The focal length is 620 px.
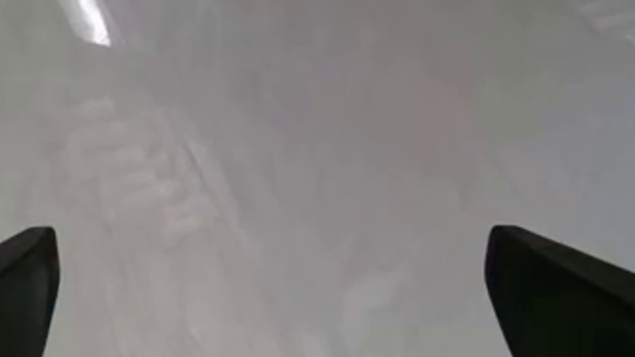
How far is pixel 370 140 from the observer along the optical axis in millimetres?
283

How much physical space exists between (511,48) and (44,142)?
23.9 centimetres

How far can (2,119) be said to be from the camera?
25.4 centimetres

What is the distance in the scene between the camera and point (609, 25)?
36.4cm

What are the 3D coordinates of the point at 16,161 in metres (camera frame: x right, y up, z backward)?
(-0.125, 0.007, -0.242)

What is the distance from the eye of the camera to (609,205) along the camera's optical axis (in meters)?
0.283

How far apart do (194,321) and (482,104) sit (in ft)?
0.576

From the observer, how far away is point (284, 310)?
0.225 meters

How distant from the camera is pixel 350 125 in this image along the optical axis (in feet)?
0.940

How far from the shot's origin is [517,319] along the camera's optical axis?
0.107 m

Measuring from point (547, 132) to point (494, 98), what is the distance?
0.029 meters

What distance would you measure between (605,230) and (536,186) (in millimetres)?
31

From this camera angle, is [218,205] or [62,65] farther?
[62,65]

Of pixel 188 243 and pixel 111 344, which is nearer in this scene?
pixel 111 344

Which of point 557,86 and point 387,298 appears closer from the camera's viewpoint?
point 387,298

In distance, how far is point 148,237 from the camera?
0.233m

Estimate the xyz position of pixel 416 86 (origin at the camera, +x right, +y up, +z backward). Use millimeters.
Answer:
(46, 45, -309)

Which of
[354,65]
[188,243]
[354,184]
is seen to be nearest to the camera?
[188,243]

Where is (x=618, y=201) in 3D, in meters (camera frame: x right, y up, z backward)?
(0.126, -0.009, -0.285)

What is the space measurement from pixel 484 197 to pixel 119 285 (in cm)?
15.4

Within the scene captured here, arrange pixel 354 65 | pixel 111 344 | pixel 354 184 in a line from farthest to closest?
pixel 354 65, pixel 354 184, pixel 111 344

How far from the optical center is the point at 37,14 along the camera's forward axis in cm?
29.8

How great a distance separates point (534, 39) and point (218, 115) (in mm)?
179
